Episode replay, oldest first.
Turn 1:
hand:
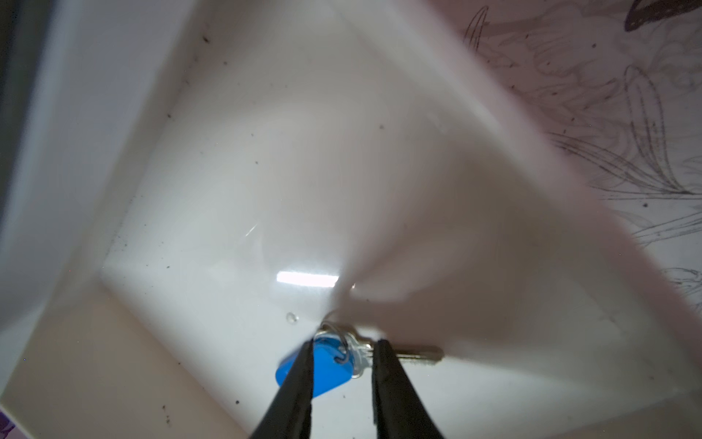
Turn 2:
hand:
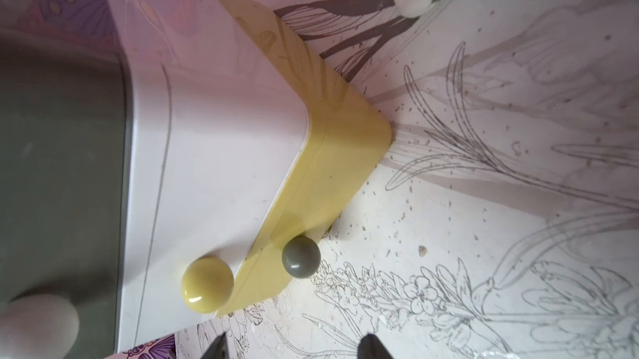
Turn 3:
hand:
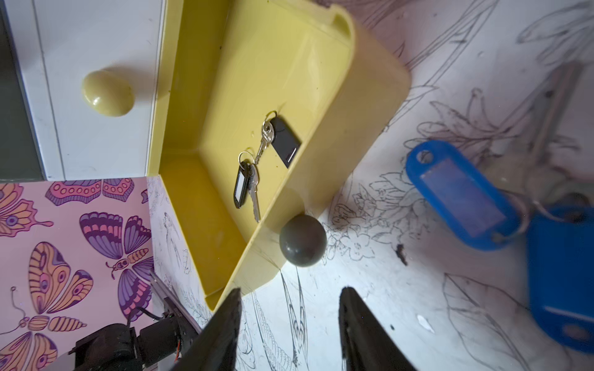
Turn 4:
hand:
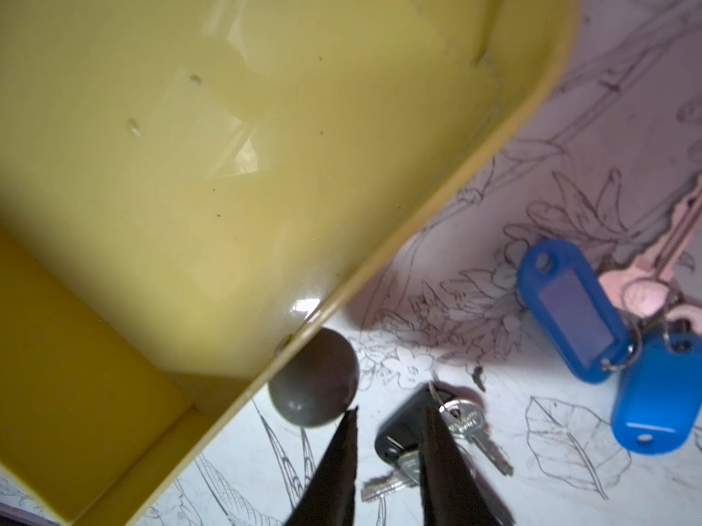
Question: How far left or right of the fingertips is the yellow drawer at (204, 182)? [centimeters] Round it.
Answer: left 7 cm

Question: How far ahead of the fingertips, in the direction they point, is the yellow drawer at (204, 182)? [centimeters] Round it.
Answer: about 5 cm

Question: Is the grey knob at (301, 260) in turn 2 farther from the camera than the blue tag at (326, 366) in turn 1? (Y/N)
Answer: Y

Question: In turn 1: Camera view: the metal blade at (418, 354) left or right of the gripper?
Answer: right

